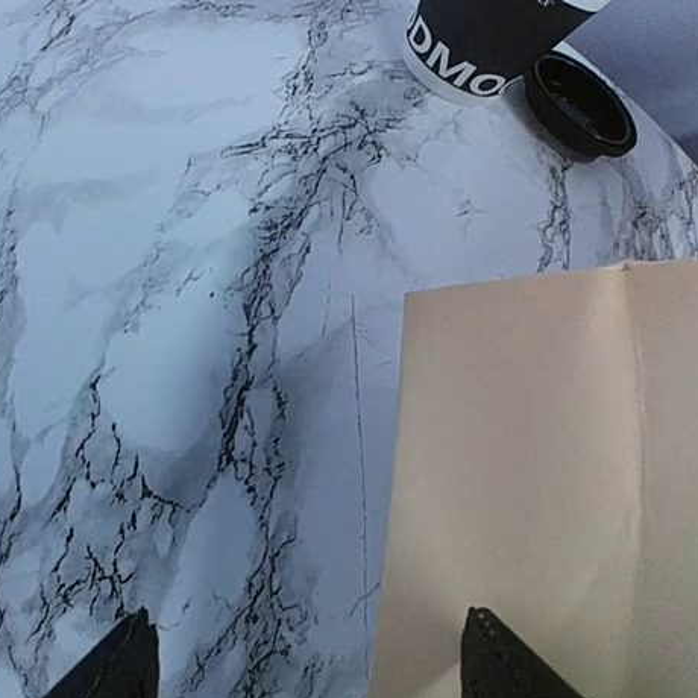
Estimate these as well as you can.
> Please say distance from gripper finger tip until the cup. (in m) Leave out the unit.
0.257
